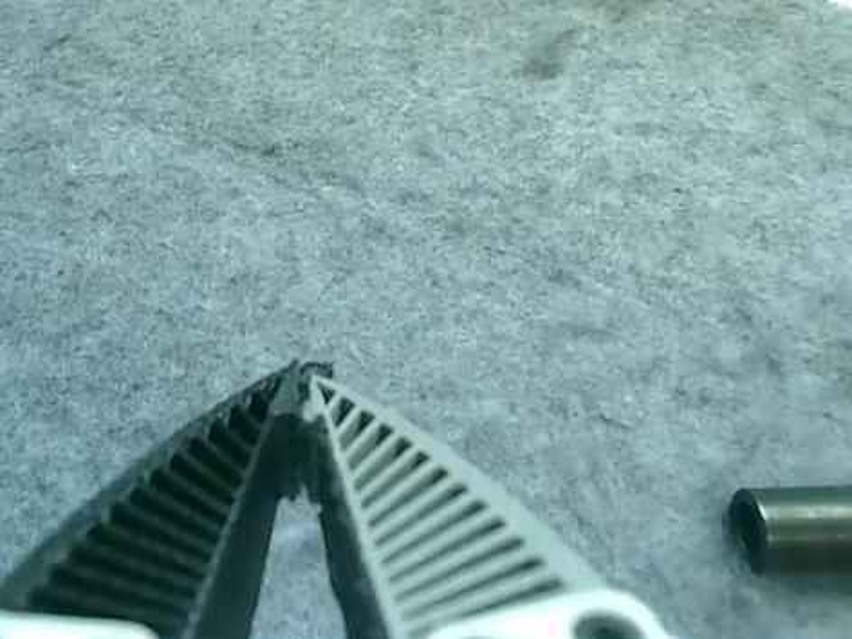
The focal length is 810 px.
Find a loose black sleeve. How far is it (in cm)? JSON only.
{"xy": [825, 527], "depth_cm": 17.5}
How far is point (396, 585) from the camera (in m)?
0.087
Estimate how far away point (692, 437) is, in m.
0.200
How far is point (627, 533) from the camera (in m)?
0.188
